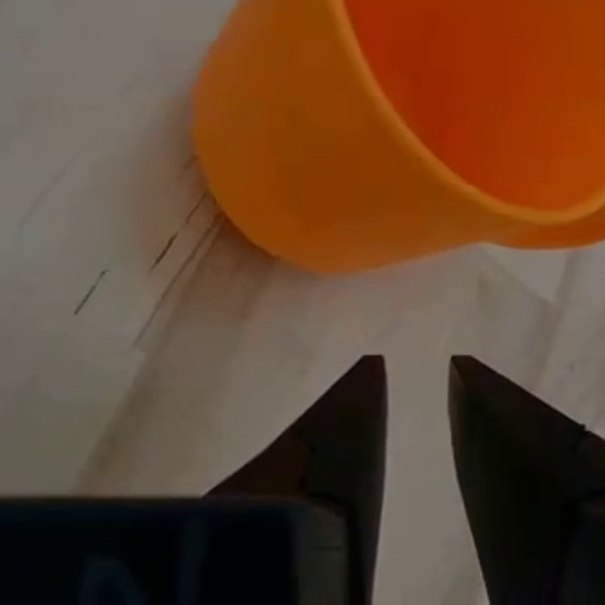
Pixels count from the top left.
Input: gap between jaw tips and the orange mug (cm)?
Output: 10.2 centimeters away.
